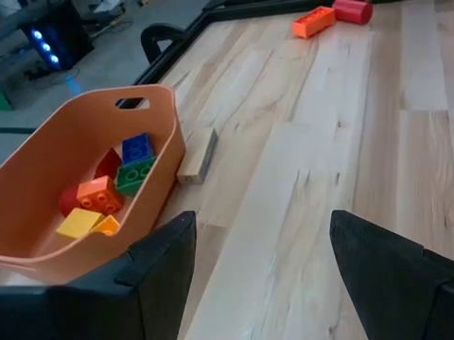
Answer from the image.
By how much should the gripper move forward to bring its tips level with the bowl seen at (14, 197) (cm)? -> 16.6 cm
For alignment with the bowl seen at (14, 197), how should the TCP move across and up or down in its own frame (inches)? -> left 8.7 in / down 2.6 in
